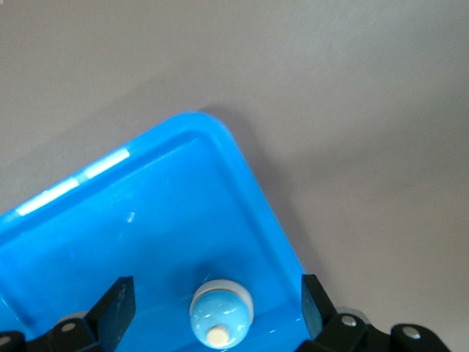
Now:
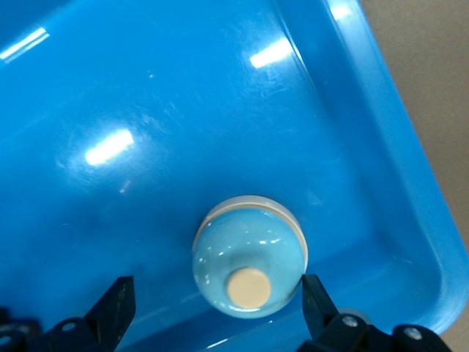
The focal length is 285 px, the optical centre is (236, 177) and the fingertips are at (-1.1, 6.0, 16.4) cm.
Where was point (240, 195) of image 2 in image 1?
[217, 279]
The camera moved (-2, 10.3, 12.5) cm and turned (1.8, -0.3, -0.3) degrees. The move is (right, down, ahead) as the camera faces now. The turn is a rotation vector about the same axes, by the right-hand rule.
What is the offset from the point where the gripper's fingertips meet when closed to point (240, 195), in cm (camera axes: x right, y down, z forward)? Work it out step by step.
Match in image 1: (217, 279)
Lens distortion: small
With the camera's turn undone = (217, 279) rotated by (-1.8, 0.3, 0.3) degrees = (218, 289)
Parallax in y = 289 − 195 = 94 px
Pixels from centre = 289 − 177 = 112 px
Depth = (focal length × move down − pixels from centre × move ahead) ÷ parallax = (285 × 10.3 − 112 × 12.5) ÷ 94 = (2935.5 − 1400) ÷ 94 = 1535.5 ÷ 94 = 16.3 cm
Right of the camera = (x − centre x) × depth ÷ focal length = (240 − 236) × 16.3 ÷ 285 = 0.2 cm
Down from the camera = (y − centre y) × depth ÷ focal length = (195 − 177) × 16.3 ÷ 285 = 1.0 cm
Offset = (right, down, depth) − fingertips = (0.2, 1.0, 16.3) − (-1.1, 6.0, 16.4) = (1.3, -5.0, -0.1) cm
Between the fingers? no
